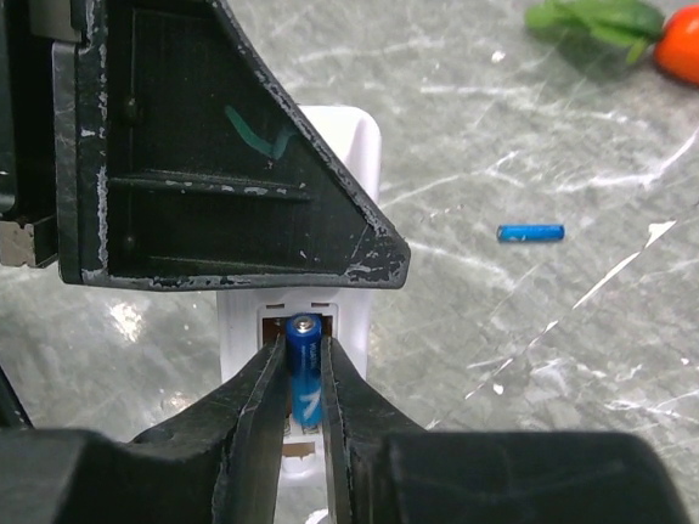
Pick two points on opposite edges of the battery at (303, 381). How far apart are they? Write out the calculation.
True size ≈ 3.6 cm
Opposite edges: (303, 314), (303, 427)
Size in the image = 427 - 314 = 113 px
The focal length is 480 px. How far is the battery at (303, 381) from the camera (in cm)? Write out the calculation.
Depth = focal length * true size / size in the image = 480 * 3.6 / 113 = 15.3 cm
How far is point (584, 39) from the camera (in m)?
0.375
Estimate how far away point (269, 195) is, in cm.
11.6
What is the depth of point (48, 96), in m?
0.099
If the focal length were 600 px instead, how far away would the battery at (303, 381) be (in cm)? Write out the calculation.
Depth = focal length * true size / size in the image = 600 * 3.6 / 113 = 19.1 cm
